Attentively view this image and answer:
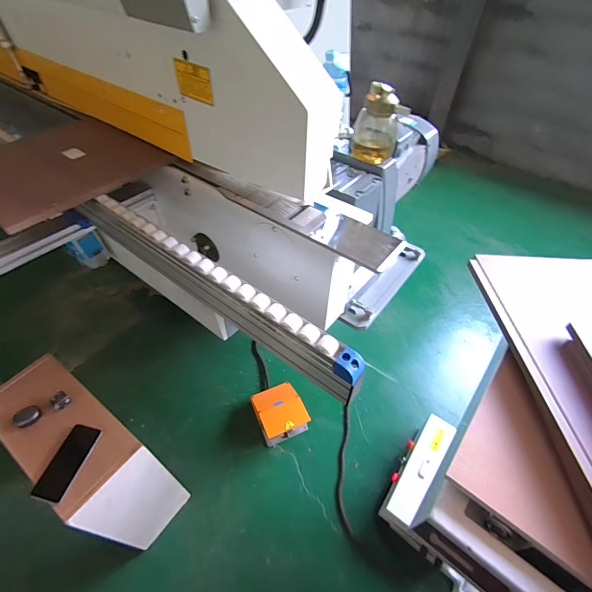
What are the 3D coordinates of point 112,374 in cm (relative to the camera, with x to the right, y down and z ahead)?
(-87.8, 37.4, 163.6)

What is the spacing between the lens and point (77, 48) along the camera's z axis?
1292mm

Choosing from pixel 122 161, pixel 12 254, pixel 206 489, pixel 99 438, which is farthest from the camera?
pixel 206 489

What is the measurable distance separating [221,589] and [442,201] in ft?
7.015

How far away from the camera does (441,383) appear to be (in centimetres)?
150.3

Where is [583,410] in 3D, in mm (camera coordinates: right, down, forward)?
(507, 202, 603)

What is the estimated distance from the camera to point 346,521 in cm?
116.8

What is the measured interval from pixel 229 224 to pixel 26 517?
4.081 ft

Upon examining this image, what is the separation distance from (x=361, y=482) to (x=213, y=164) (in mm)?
1172

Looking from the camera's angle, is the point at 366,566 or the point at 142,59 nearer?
the point at 366,566

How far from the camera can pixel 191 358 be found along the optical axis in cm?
167.7

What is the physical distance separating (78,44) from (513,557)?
193.7 cm

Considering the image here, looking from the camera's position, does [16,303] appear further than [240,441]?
Yes

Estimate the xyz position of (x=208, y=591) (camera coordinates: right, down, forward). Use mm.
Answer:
(-268, 906, 1049)

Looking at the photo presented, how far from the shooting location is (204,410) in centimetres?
144.6

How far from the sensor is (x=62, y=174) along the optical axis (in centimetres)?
95.0

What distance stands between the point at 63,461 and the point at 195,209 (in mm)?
729

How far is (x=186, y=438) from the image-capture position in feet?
4.403

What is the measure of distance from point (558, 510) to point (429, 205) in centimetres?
187.4

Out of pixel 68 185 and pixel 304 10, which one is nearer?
pixel 304 10

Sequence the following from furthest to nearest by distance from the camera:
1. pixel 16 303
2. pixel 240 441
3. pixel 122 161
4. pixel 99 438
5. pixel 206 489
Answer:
pixel 16 303 → pixel 240 441 → pixel 206 489 → pixel 122 161 → pixel 99 438

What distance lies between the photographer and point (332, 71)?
0.887 m

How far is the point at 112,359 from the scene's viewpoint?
5.438 ft
